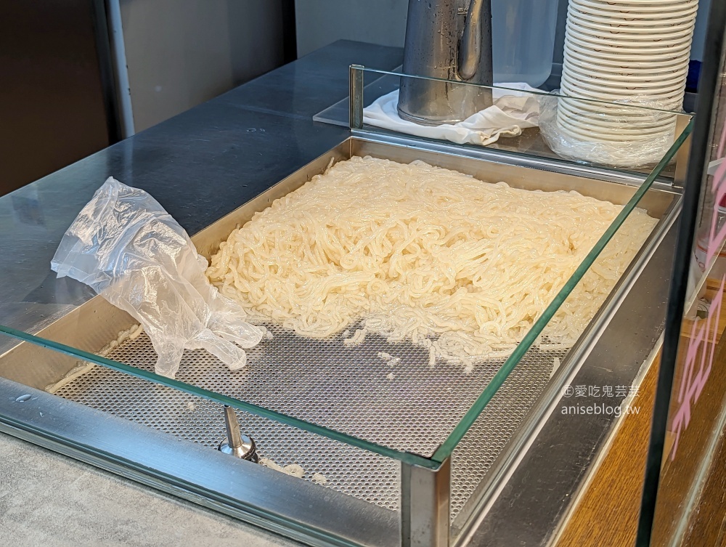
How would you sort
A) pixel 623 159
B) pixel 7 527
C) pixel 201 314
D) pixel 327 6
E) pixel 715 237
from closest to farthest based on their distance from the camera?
pixel 715 237
pixel 7 527
pixel 201 314
pixel 623 159
pixel 327 6

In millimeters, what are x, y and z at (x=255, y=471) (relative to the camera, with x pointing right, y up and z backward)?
(-107, -195, -774)

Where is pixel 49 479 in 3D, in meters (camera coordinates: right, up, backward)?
(-0.32, -0.21, -0.81)

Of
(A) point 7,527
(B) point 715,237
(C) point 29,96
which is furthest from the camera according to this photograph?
(C) point 29,96

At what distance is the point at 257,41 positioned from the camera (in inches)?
129

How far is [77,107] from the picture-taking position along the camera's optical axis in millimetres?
2592

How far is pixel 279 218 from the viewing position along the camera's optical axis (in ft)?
4.38

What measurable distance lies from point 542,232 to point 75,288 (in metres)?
0.71

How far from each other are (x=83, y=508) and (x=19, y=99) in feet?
6.37

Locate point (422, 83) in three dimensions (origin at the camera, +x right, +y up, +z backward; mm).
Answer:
(122, 386, -1592)

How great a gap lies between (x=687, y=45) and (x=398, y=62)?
101cm

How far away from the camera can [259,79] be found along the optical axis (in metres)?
2.09

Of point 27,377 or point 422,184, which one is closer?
point 27,377

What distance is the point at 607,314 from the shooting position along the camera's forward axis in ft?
3.24

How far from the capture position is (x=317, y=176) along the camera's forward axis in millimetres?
1510

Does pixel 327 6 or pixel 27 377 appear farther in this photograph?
pixel 327 6

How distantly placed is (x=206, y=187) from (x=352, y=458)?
0.75 meters

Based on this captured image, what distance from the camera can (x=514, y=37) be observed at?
1.98m

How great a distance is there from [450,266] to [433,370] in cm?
21

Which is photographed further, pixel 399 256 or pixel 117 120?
pixel 117 120

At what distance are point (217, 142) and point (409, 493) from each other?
3.96 feet

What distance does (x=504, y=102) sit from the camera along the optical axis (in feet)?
4.83

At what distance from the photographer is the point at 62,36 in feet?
8.13
